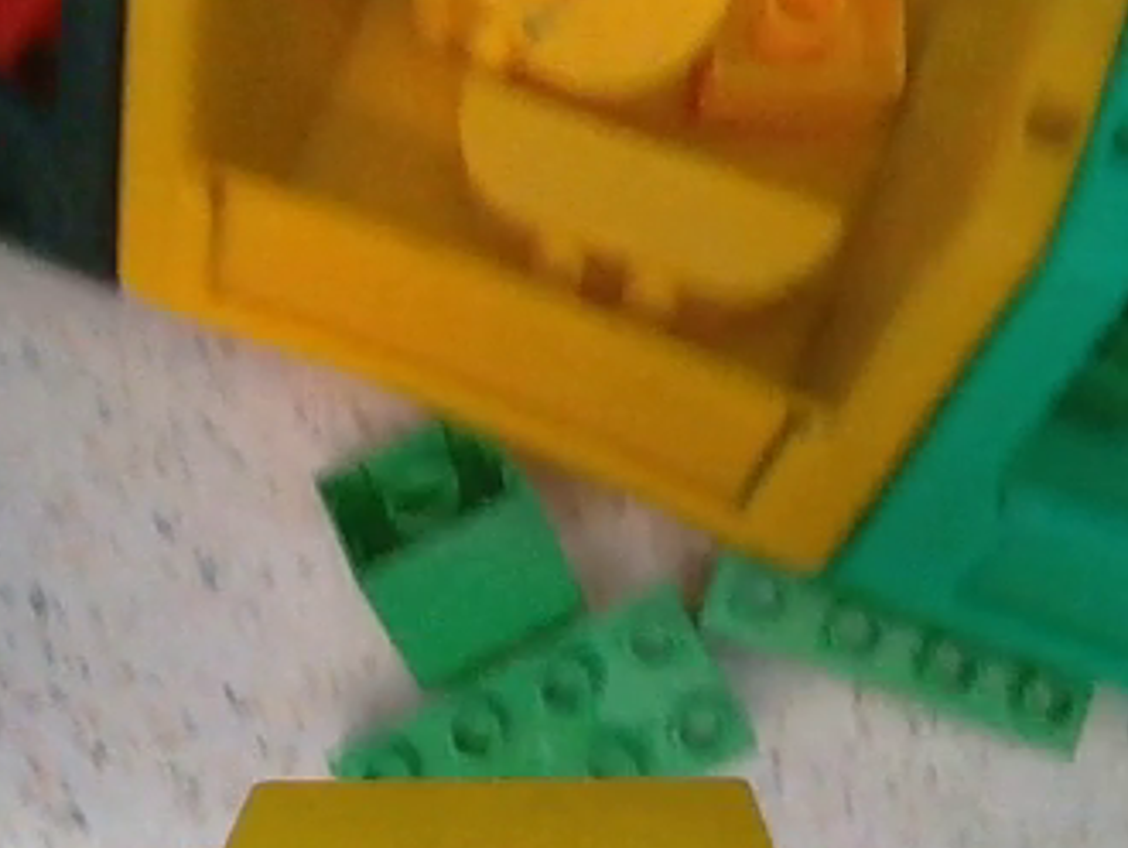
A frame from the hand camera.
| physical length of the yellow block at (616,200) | 5.6 cm |
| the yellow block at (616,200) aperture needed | 2.3 cm |
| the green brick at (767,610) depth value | 21.8 cm |
